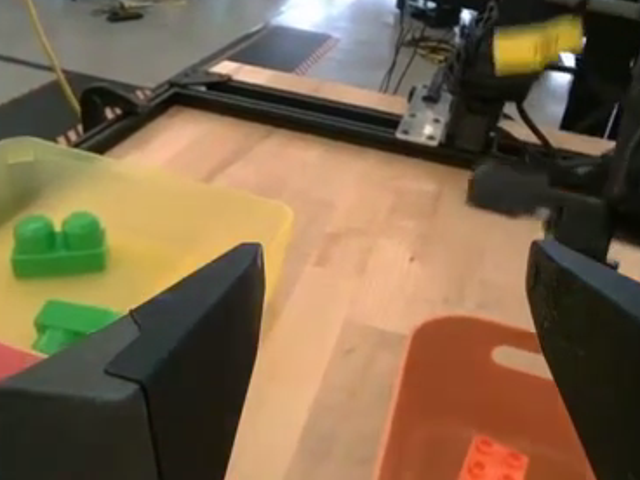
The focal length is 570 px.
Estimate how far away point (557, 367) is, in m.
0.094
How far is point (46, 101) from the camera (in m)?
2.579
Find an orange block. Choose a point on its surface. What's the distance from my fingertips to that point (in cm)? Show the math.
Where the fingertips would meet: at (392, 276), depth: about 11.0 cm
Orange block: at (493, 453), depth: about 29.9 cm
Ahead = object depth - fingertip depth = 29.9 - 11.0 = 18.9 cm
Right of the fingertips: about 7.2 cm
Down from the fingertips: about 12.8 cm
Total distance = sqrt(ahead^2 + right^2 + down^2) = sqrt(18.9^2 + 7.2^2 + 12.8^2) = 23.9 cm
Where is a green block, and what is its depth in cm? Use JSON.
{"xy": [51, 253], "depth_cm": 41.0}
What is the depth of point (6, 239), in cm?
44.4
